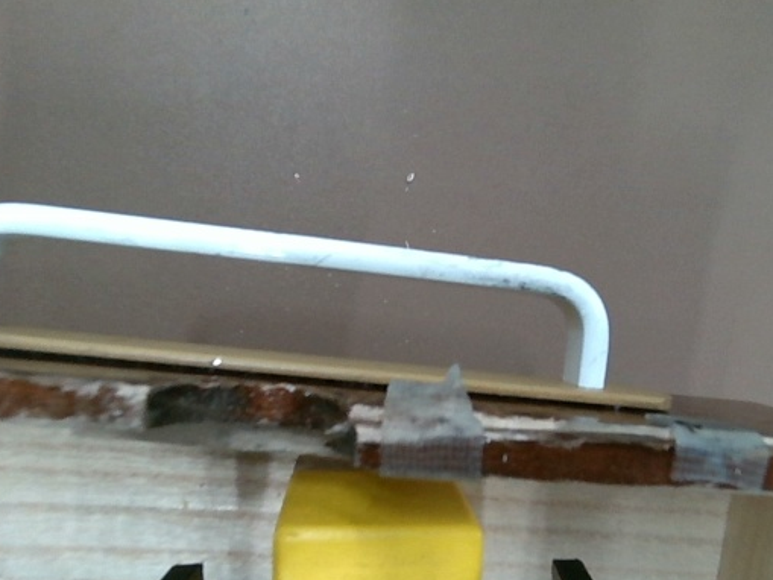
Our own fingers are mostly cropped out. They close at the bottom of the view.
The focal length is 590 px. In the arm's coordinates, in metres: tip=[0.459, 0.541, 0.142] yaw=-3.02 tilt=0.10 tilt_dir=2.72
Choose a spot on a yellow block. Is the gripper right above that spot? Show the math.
Yellow block: at (375, 556)
Going straight down, the gripper lands at: (379, 571)
Error right in the image ~ -0.001 m
Error up in the image ~ 0.018 m
Image right, in the arm's axes = (cos(yaw), sin(yaw)) = (cos(-3.02), sin(-3.02)) = (-0.993, -0.121)
Image up, in the arm's axes = (-sin(yaw), cos(yaw)) = (0.121, -0.993)
Move = error right * image right + error up * image up = -0.001 * (-0.993, -0.121) + 0.018 * (0.121, -0.993) = (0.003, -0.018) m
Target = tip + move = (0.459, 0.541) + (0.003, -0.018) = (0.462, 0.523) m
Length of the move = sqrt(0.003**2 + (-0.018)**2) = 0.018 m
Lined up (within 0.02 m)? 0.018 < 0.02, so yes
